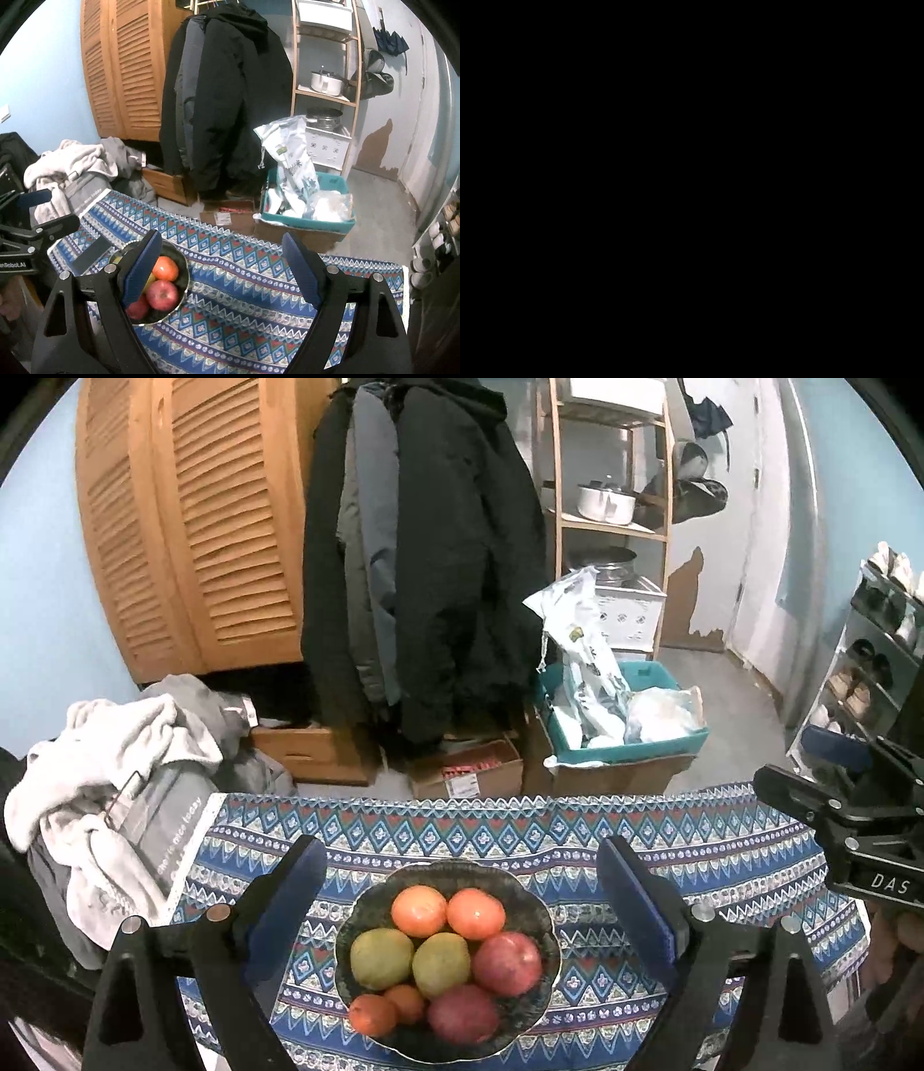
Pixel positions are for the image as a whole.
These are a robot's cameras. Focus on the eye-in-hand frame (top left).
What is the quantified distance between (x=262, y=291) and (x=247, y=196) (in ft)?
2.102

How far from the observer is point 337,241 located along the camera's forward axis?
553 mm

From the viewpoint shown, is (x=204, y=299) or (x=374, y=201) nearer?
(x=204, y=299)

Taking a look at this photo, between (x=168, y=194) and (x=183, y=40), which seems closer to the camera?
(x=183, y=40)

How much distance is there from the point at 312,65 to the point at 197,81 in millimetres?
655

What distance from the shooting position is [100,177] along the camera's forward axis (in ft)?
2.049

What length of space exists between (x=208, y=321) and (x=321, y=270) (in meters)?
0.334

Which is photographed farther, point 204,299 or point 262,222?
point 262,222

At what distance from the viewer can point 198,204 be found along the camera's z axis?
1.095 meters

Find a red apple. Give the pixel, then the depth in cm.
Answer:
[161,294], 29.7 cm

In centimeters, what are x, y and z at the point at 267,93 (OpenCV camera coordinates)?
(16.2, -32.8, 56.0)

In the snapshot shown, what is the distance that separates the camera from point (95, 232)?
49.1 cm

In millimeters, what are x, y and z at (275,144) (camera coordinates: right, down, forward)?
(169, -135, 538)

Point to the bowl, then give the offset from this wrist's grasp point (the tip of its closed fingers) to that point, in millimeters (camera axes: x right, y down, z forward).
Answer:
[184,280], offset (-87, 178, 225)

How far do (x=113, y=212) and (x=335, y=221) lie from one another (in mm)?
786

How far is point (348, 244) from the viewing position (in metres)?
0.784

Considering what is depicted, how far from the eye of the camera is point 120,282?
0.062 metres

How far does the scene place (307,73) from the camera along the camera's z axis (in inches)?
28.70

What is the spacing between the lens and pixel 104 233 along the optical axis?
0.493m
